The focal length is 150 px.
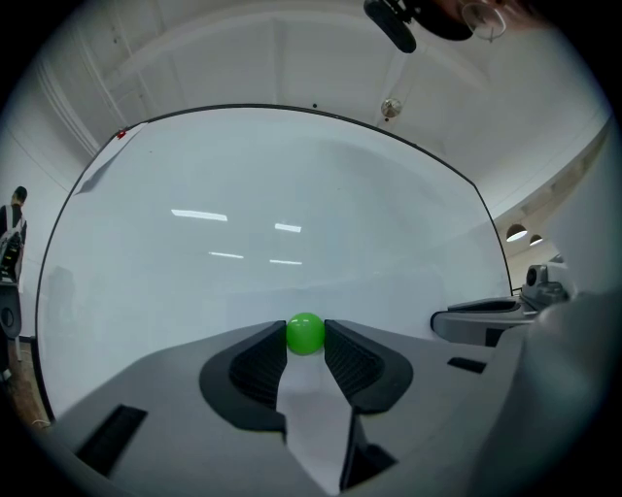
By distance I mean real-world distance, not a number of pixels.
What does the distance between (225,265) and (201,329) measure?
0.056m

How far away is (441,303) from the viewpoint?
0.457ft

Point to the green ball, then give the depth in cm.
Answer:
(304, 333), 10.2 cm

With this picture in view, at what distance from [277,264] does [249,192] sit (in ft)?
0.270

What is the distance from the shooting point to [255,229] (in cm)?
12.8

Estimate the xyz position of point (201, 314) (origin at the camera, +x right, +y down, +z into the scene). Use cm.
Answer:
(-8.7, 5.4, 9.5)

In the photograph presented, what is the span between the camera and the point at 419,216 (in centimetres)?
17.9

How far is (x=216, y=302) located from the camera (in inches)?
3.99

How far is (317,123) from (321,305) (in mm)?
287

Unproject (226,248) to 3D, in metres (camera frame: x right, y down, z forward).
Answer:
(-0.073, 0.000, 0.118)

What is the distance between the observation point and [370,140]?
0.228 m

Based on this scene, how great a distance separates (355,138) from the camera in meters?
0.218

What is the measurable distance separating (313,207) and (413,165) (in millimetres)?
247

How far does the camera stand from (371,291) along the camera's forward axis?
0.128 metres

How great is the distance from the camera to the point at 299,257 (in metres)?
0.127

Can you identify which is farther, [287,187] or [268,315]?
[287,187]

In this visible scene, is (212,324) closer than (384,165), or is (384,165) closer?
(212,324)

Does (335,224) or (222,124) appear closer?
(335,224)
